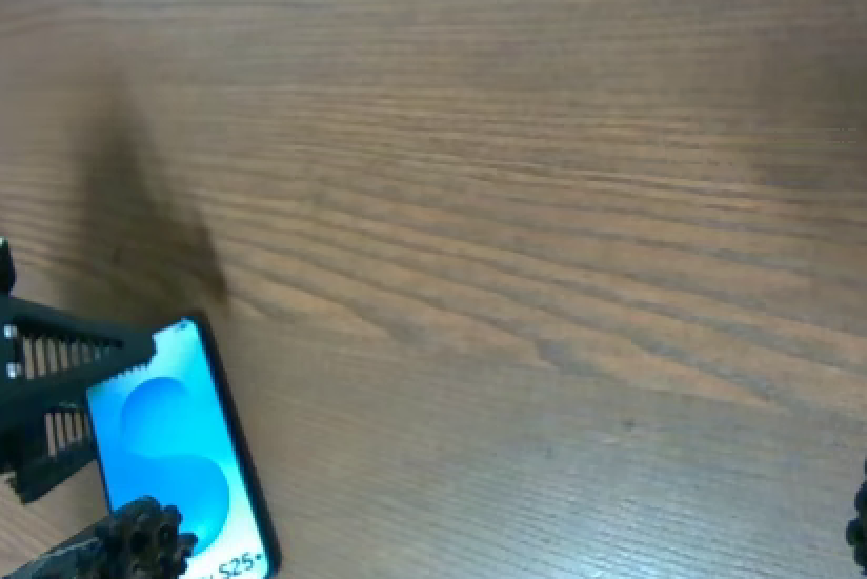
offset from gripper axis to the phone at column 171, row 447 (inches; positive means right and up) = -6.7, -6.1
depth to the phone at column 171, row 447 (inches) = 14.2
